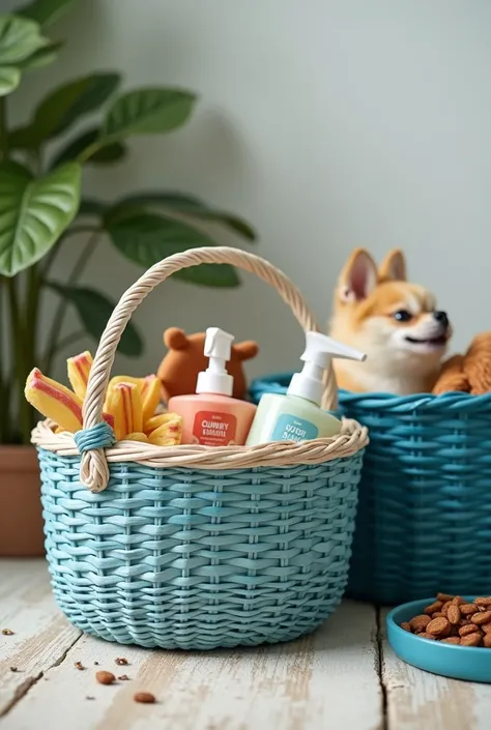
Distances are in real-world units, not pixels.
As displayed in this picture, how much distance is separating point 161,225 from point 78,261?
264 mm

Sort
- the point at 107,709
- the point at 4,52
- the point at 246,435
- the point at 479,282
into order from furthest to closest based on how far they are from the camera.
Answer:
1. the point at 479,282
2. the point at 4,52
3. the point at 246,435
4. the point at 107,709

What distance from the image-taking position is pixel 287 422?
0.95 metres

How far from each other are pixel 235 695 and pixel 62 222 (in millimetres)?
616

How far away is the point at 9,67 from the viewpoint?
1.25m

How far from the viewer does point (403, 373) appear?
117 cm

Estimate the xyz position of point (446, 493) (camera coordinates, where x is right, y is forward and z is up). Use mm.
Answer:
(239, 1081, -152)

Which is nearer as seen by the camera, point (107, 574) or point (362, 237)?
point (107, 574)

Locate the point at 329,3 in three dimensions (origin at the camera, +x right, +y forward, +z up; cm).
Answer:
(14, 150, 60)

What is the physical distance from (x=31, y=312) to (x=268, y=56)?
58 cm

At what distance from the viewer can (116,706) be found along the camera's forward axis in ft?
2.68

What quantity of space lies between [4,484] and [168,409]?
17.0 inches

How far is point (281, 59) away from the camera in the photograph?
5.00 feet

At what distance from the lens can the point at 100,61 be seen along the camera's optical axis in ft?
5.22

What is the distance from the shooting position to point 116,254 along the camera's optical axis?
1606mm

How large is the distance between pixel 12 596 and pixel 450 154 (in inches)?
37.7

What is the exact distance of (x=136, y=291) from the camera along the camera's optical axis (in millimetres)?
926

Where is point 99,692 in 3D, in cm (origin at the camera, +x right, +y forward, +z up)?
(-14, 85, -31)

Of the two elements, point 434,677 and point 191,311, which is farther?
point 191,311

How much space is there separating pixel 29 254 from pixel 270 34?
0.66m

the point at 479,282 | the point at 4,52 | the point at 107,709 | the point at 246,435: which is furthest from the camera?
the point at 479,282

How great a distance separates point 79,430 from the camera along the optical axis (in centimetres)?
93
